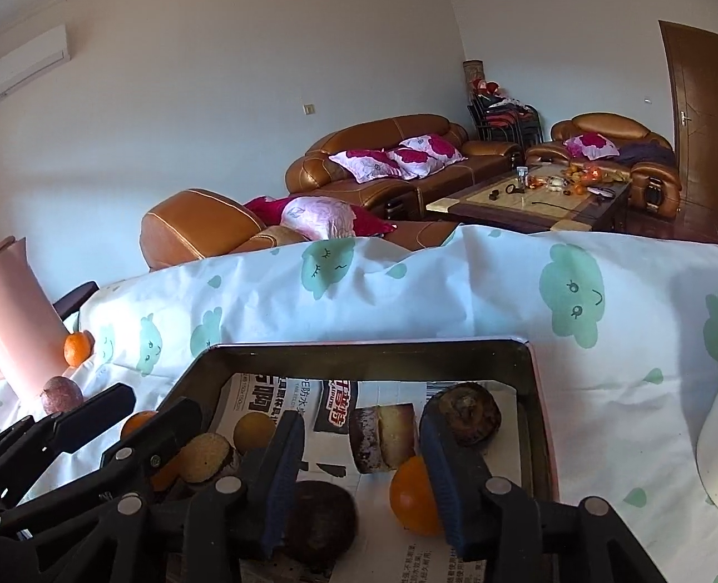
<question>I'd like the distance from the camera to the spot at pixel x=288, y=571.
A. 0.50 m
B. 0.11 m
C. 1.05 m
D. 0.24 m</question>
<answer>B. 0.11 m</answer>
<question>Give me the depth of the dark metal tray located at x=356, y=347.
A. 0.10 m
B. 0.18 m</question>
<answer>B. 0.18 m</answer>
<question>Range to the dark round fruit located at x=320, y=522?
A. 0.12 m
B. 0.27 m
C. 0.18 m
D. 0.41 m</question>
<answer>A. 0.12 m</answer>
